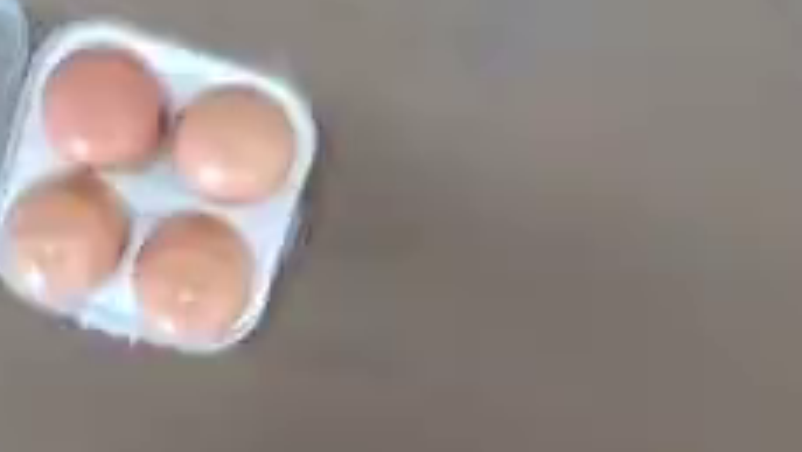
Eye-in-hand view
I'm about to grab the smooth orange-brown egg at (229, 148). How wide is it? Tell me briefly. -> About 42 mm.
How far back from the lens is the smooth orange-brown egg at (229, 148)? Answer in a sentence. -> It's about 460 mm away.
